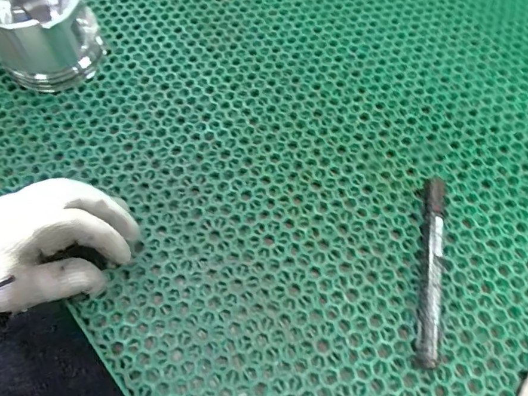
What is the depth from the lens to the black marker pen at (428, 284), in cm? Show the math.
Edges: (437, 177), (425, 368)
Real size across the line of sight ≈ 14.4 cm
Size in pixels = √((437 - 425)² + (368 - 177)²) = 191 px
Focal length ≈ 430 px
Depth = focal length · real size / size in pixels = 430 · 14.4 / 191 = 32.4 cm
